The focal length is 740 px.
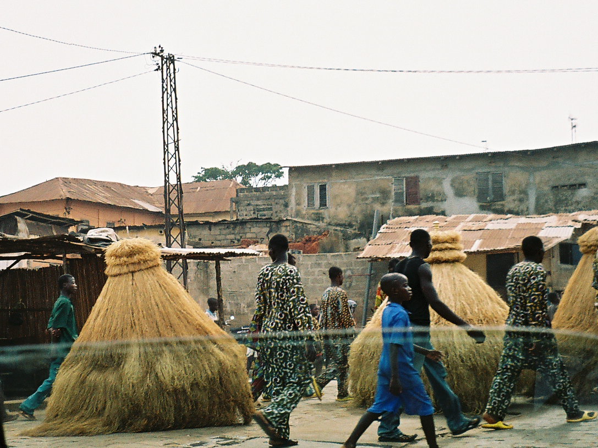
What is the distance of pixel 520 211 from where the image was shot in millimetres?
27562

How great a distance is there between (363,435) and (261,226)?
20962mm

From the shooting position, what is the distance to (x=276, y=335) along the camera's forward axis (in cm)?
593

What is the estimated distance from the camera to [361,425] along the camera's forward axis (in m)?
5.09

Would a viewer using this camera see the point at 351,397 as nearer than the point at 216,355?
No

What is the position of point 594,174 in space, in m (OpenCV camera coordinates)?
(10.42, -1.74, 26.26)

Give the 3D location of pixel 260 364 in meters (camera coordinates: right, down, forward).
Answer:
(-0.31, 1.14, 6.07)

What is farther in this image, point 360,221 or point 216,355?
point 360,221

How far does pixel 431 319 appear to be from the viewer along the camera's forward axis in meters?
7.20

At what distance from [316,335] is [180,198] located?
43.0 ft

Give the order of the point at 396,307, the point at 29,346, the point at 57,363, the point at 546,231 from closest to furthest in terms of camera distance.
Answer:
1. the point at 396,307
2. the point at 57,363
3. the point at 29,346
4. the point at 546,231

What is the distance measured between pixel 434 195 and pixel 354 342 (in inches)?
840

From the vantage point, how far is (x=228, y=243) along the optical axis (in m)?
27.2

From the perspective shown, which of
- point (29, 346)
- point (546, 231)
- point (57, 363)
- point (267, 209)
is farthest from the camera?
point (267, 209)

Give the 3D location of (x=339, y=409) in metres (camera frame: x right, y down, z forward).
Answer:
(0.43, 1.94, 7.79)

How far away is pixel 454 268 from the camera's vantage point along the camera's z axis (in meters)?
7.53

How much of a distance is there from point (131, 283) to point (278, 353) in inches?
70.5

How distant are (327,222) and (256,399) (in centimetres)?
2350

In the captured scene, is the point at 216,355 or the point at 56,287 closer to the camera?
the point at 216,355

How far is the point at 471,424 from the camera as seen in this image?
18.5ft

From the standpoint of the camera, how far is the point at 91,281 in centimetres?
1117

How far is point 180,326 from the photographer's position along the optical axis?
670 centimetres

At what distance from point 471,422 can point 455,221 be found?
1466 cm
